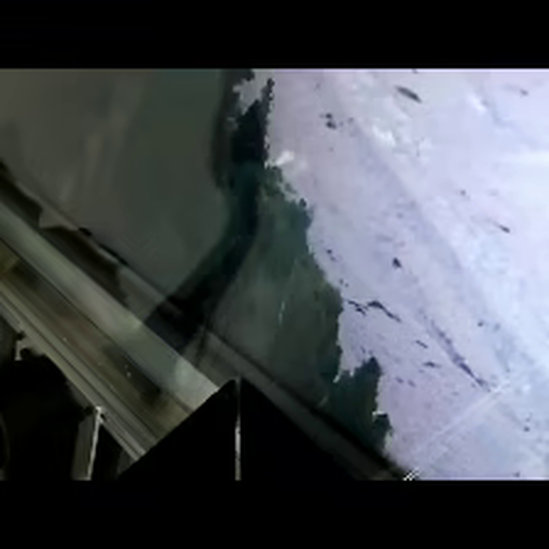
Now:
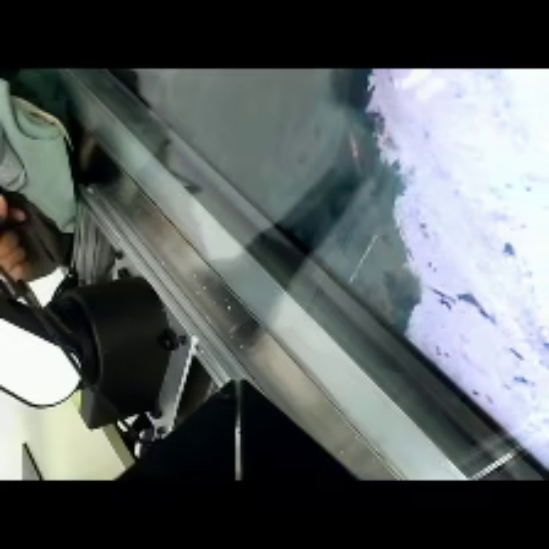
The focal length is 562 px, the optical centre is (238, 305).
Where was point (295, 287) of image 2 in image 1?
[190, 352]
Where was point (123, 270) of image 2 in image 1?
[25, 351]
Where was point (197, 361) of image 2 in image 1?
[104, 430]
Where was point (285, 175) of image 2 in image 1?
[171, 254]
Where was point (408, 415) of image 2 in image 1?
hidden
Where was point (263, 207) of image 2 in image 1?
[155, 282]
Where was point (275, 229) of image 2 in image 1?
[168, 302]
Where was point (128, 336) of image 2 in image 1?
[34, 415]
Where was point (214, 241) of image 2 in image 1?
[113, 316]
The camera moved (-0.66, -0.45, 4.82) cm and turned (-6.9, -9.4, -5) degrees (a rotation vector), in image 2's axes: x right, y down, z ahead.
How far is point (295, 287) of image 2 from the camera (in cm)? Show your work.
Same point in image 1: (190, 352)
Lens distortion: small
With the camera's turn undone = (190, 352) rotated by (6.9, 9.4, 5) degrees = (281, 284)
Parallax in x = 281 − 295 = -14 px
Pixels from centre = 281 − 238 = 43 px
Depth = (focal length × move right − pixels from centre × move ahead) / parallax = (562 × (-0.66) − 43 × 4.82) / (-14) = (-370.92 − 207.26) / (-14) = -578.18 / (-14) = 41.3 cm
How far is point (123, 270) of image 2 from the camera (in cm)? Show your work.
Same point in image 1: (25, 351)
Lens distortion: small
With the camera's turn undone = (25, 351) rotated by (6.9, 9.4, 5) degrees = (125, 269)
Parallax in x = 125 − 123 = 2 px, too small to triangulate
Depth by eye ≈ 57.2 cm
